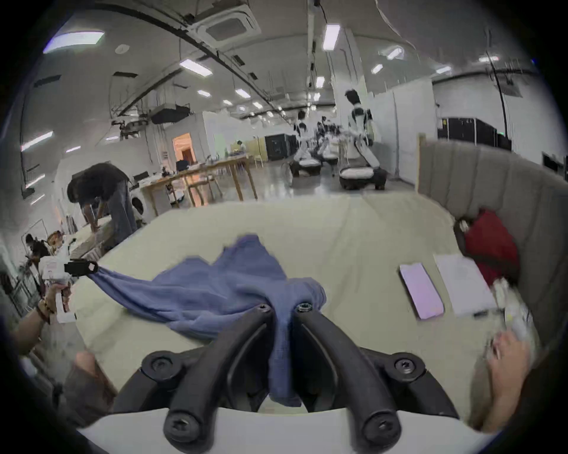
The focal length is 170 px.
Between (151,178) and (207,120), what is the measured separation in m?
5.352

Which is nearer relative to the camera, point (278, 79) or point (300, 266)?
point (300, 266)

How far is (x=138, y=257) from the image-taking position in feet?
2.081

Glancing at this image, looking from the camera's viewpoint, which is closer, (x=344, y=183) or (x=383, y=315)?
(x=383, y=315)

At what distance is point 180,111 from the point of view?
4.914 m

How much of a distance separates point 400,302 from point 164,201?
3.316 m

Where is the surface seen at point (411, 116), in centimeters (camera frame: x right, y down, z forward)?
(201.6, -175.2, 173.9)

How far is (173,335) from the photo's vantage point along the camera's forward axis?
0.278 meters

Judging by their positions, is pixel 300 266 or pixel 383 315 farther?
pixel 300 266

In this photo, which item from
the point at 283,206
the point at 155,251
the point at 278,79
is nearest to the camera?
the point at 155,251

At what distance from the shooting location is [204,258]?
1.828ft

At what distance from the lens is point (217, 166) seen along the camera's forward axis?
1.784m

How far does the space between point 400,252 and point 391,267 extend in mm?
79

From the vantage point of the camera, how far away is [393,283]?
33.8 centimetres

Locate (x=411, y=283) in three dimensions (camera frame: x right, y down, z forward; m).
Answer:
(0.307, 0.135, 0.312)

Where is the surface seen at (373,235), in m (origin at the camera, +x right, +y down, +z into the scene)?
(0.311, 0.028, 0.531)

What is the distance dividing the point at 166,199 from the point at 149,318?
2979 mm

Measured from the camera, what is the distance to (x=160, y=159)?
19.410 ft

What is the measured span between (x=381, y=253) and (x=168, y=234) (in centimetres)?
103.8

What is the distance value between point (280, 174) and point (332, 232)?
13.908 feet

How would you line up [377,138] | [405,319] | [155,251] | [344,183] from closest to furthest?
1. [405,319]
2. [155,251]
3. [344,183]
4. [377,138]

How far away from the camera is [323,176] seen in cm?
353.4

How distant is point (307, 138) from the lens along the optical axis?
10.852 ft
